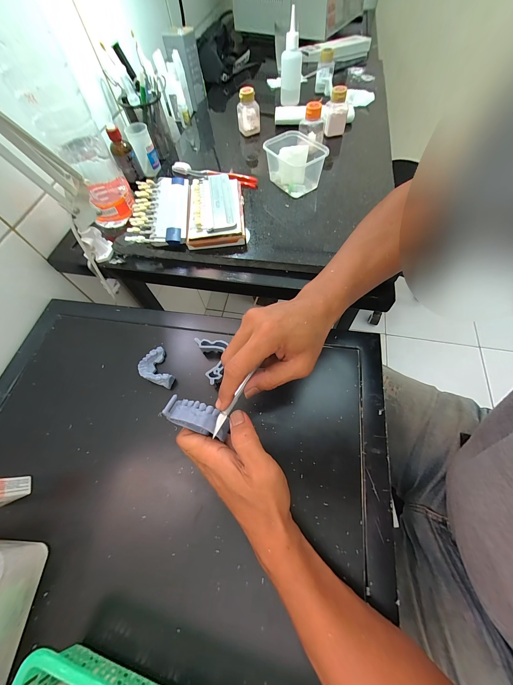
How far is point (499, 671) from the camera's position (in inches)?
11.28

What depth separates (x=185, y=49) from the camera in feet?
1.909

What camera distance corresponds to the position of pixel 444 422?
0.432m

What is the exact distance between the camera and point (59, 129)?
1.191 ft

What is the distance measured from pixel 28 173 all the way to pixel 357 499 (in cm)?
58.0

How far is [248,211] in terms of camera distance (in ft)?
1.433

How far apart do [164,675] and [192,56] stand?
3.689 ft

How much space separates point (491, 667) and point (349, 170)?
0.752m

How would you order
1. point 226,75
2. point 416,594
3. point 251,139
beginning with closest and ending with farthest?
point 416,594 < point 251,139 < point 226,75

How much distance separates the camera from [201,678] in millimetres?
245

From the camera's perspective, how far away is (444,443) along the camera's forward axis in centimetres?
41.7

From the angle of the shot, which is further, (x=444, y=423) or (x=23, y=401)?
(x=444, y=423)

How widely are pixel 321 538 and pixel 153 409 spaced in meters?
0.272

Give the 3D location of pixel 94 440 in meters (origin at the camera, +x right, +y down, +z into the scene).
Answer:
(-0.230, 0.139, 0.342)

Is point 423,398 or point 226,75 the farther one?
point 226,75

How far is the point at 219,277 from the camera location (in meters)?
0.428

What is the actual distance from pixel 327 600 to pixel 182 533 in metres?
0.169

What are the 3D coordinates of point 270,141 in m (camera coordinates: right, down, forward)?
(0.026, -0.358, 0.430)

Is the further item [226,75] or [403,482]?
[226,75]

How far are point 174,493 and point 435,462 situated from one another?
0.428 metres

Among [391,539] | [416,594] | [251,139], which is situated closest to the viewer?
[391,539]

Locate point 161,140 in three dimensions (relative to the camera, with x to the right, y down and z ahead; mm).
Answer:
(-223, -472, 564)

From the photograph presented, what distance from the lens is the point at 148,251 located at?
0.422 meters
